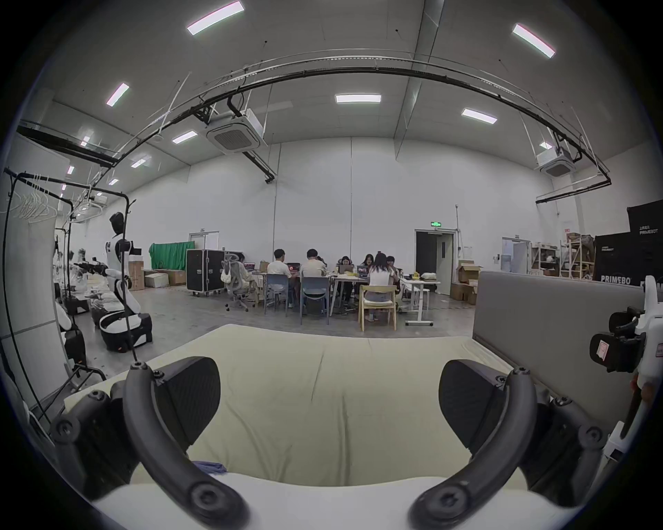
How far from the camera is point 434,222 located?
5.90 metres

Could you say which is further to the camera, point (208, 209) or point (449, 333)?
point (208, 209)

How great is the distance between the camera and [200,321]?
2840mm

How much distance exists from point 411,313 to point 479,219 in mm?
4841

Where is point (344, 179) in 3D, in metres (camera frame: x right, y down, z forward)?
(0.440, -2.920, 6.180)

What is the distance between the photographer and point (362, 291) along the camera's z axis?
10.250 feet

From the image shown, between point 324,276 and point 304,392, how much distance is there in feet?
8.48

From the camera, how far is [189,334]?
2.22 meters

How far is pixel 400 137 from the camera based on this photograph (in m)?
5.07

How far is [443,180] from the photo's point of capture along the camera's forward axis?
580.7cm

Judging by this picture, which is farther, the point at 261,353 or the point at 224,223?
the point at 224,223

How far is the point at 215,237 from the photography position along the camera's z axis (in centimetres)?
676.6

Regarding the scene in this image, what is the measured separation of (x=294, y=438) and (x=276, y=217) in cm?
664.9

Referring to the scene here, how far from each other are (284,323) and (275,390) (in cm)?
255.0

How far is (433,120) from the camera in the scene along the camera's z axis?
4538mm

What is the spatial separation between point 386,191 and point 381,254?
3803 mm

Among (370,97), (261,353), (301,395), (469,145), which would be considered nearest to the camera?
(301,395)

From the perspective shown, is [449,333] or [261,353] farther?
[449,333]

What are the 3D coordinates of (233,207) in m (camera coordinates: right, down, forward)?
(-3.735, -2.229, 6.665)

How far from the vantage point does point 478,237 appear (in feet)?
18.79

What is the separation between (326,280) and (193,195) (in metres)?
7.70

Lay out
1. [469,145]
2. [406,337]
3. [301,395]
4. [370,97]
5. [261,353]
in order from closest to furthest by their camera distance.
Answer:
[301,395] < [261,353] < [406,337] < [370,97] < [469,145]

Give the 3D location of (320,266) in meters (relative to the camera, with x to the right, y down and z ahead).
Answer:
(-0.193, 0.001, 3.327)
